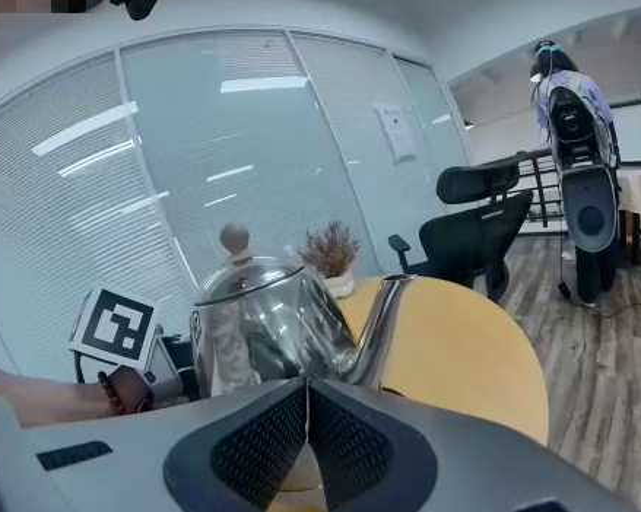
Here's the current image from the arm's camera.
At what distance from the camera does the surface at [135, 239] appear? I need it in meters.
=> 0.789 m
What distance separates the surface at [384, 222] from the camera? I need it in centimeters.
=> 151.6 cm
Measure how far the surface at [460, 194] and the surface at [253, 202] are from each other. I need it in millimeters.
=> 900 mm
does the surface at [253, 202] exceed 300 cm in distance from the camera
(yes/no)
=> no
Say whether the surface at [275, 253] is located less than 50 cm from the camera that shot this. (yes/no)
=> no
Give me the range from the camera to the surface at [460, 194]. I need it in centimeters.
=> 68.2 cm
